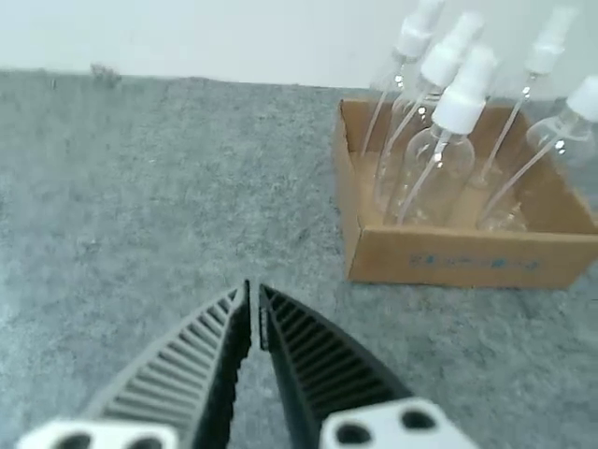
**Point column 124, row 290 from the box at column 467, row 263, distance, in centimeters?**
Around 22.8cm.

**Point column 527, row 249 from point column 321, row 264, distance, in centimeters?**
Around 13.2cm.

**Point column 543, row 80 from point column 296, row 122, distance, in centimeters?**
Around 22.1cm.

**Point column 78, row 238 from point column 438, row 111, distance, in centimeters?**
Around 26.6cm.

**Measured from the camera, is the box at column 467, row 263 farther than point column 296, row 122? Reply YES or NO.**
NO

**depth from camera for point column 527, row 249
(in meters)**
It's 0.258m away.

